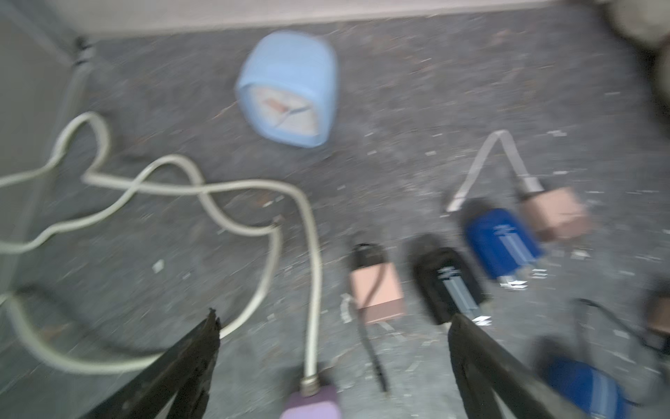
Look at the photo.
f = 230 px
Q: what's the real distance the black shaver at (447,283) to the blue clock at (290,86)
(in mm) No need to be exact.
A: 217
Q: What is the distance between the camera and the blue clock at (290,86)? (in mm) No need to be exact.
A: 210
Q: What is the Euclidean distance between pixel (466,49) and pixel (502,35)? (in mm) No need to be exact.
A: 65
